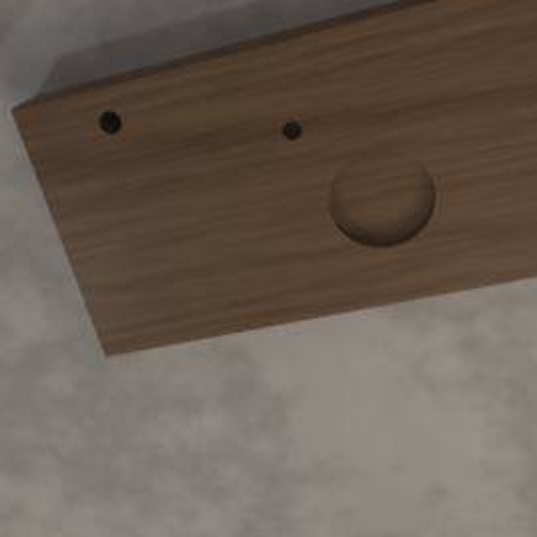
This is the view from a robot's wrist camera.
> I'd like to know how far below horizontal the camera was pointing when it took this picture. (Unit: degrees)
64
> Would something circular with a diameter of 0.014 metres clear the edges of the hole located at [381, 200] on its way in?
Yep.
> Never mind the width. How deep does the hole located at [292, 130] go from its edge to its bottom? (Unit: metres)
0.004
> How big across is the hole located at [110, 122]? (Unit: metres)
0.006
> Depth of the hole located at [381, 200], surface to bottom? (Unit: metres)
0.004
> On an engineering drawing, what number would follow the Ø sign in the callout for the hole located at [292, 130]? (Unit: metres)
0.005
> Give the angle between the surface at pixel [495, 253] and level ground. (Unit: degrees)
0
